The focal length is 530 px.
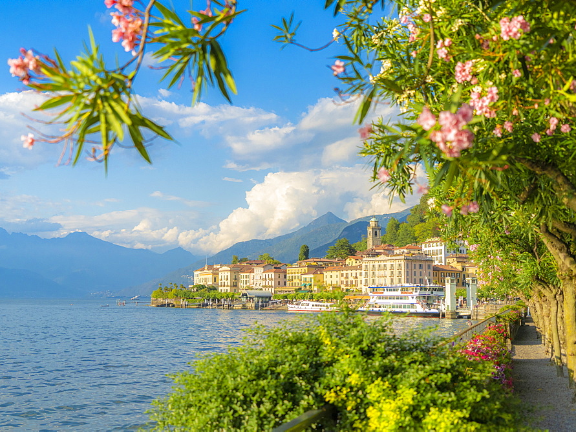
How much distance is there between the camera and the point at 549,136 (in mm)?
6240

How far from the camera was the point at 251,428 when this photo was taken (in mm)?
5238

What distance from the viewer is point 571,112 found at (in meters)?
5.16

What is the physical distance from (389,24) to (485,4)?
175 cm

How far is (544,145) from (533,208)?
0.88 m

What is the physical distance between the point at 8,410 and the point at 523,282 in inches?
808

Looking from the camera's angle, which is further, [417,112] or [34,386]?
[34,386]

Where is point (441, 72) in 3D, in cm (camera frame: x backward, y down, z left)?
(-567, -155, -165)

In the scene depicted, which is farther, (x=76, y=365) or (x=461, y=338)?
(x=76, y=365)

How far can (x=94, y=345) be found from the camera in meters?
47.4

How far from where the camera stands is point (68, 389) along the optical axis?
84.9ft

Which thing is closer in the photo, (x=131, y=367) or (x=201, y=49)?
(x=201, y=49)

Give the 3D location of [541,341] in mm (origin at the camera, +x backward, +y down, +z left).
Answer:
(-29963, 7108, -14400)

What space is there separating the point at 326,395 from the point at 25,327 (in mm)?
75506

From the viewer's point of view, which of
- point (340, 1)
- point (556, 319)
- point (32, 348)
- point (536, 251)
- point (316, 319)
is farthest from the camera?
point (32, 348)

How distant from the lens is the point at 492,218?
882 cm

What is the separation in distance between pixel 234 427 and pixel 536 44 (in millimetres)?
4462

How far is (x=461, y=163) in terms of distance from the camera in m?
3.75

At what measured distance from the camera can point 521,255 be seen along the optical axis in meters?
14.6

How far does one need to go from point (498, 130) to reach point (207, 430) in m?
4.06

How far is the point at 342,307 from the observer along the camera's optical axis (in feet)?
22.8

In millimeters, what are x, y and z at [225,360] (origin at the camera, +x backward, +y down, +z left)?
(-6174, 1694, 735)

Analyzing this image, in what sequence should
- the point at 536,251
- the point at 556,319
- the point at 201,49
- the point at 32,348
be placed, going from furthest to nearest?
the point at 32,348 → the point at 556,319 → the point at 536,251 → the point at 201,49
